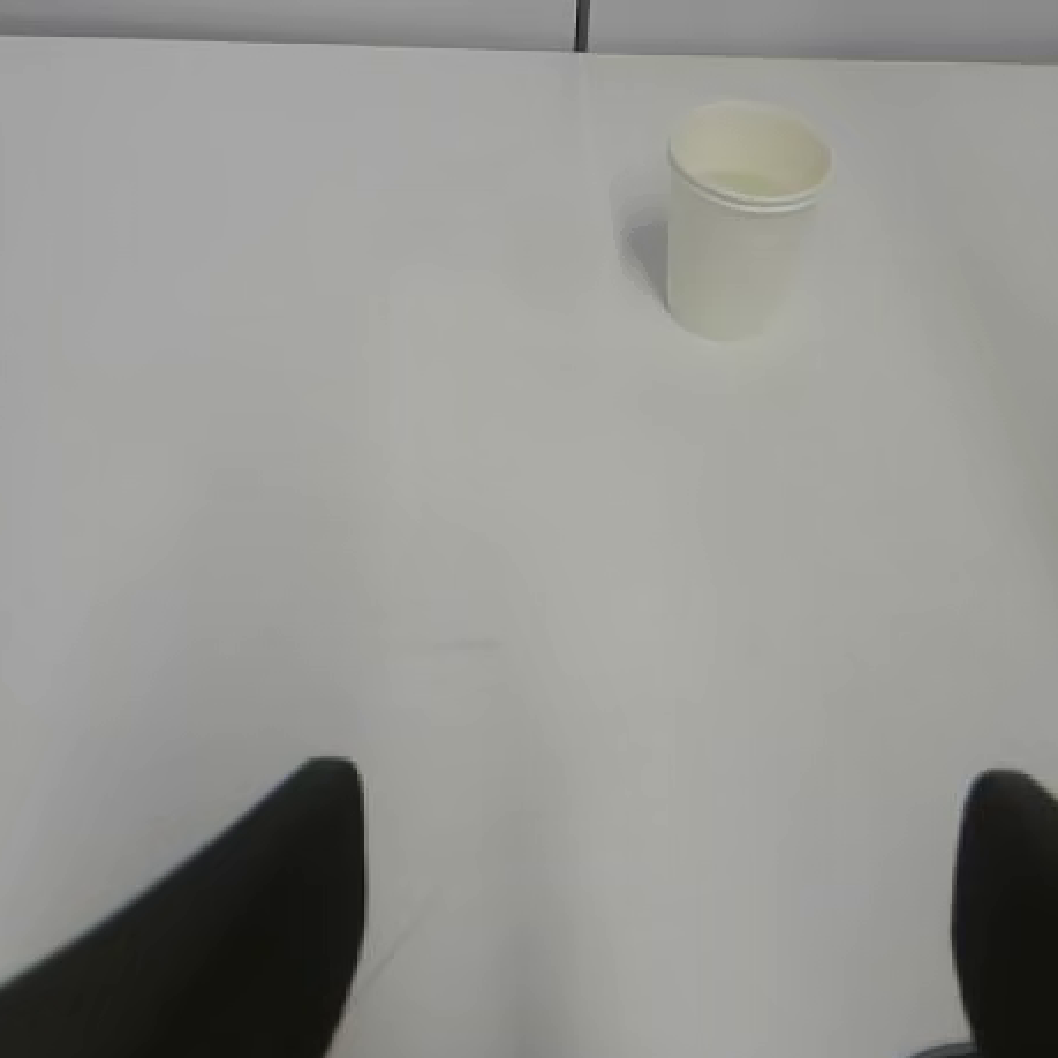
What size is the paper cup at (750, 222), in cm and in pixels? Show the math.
True size ≈ 9.8 cm
Edge pixels: (750, 104), (750, 333)
Size in the image = 333 - 104 = 229 px
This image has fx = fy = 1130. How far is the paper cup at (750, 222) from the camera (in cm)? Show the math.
Distance from the camera = focal length * true size / size in the image = 1130 * 9.8 / 229 = 48.4 cm
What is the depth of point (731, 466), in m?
0.474
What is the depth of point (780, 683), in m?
0.408
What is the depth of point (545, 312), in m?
0.525
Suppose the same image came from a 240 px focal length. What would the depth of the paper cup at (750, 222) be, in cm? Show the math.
Distance from the camera = focal length * true size / size in the image = 240 * 9.8 / 229 = 10.3 cm
